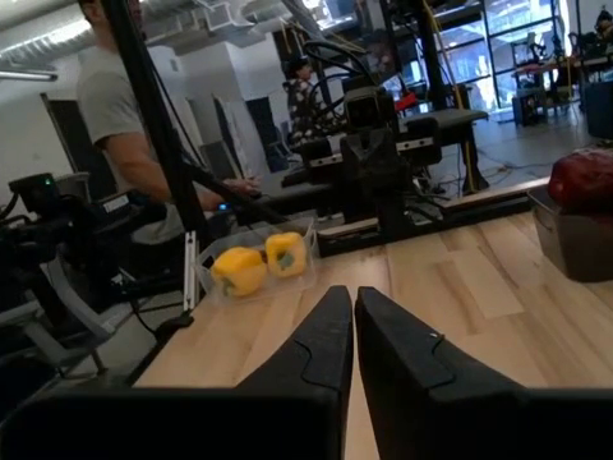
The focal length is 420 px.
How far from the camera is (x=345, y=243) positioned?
76.6 centimetres

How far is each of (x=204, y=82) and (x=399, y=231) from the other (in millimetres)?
4530

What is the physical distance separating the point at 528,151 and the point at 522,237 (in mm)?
3779

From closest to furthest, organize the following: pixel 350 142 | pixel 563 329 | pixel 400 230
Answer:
1. pixel 563 329
2. pixel 350 142
3. pixel 400 230

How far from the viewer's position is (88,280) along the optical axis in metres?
0.86

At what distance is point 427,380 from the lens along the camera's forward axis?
2.37 inches

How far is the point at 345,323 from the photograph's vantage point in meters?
0.08

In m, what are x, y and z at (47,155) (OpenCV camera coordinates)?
(-2.060, -0.596, 3.338)

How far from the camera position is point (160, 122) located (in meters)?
0.72

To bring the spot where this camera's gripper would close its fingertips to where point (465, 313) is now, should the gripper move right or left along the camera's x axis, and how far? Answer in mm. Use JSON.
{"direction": "right", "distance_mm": 165}

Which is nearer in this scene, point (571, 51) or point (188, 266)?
point (188, 266)

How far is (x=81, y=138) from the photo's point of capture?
2589mm

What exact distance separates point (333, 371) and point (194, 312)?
667 millimetres

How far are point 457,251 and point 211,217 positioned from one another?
0.46m

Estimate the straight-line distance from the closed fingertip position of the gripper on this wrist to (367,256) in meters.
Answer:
0.61

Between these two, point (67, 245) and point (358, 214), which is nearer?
point (67, 245)

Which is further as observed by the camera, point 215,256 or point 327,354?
point 215,256

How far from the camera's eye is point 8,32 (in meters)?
3.40

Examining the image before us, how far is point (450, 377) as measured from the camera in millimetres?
61

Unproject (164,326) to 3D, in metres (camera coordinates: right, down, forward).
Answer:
(-0.221, 0.150, 0.647)

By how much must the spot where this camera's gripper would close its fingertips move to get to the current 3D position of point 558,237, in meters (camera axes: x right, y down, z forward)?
(0.268, -0.012, 0.345)

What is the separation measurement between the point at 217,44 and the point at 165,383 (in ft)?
15.85

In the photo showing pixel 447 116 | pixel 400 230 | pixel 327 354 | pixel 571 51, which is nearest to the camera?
pixel 327 354

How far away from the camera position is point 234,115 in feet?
15.84

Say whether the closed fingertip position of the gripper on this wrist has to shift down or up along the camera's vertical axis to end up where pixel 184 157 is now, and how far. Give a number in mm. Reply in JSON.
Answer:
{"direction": "up", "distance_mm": 148}

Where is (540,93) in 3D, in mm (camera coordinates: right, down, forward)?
(2651, -1539, 4613)

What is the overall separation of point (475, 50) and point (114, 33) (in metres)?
4.93
